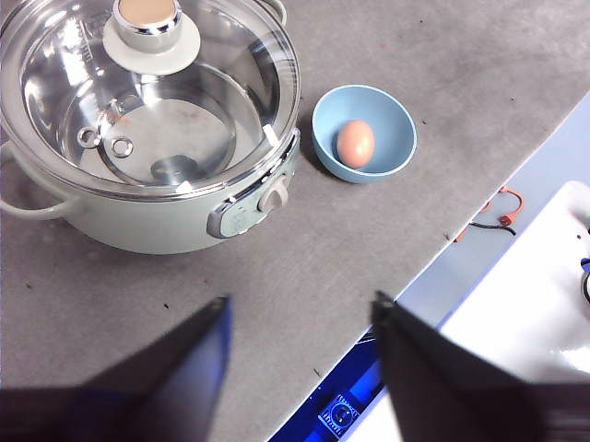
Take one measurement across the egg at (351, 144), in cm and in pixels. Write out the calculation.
True size ~ 4.3 cm
Opposite edges: (336, 144), (374, 144)
Apparent size = 374 - 336 = 38 px
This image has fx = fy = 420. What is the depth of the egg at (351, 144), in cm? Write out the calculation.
Depth = focal length * true size / apparent size = 420 * 4.3 / 38 = 47.5 cm
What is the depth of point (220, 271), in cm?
42.4
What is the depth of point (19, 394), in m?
0.056
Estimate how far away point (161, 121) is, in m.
0.449
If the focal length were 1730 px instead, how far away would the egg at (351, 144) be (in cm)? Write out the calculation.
Depth = focal length * true size / apparent size = 1730 * 4.3 / 38 = 195.8 cm
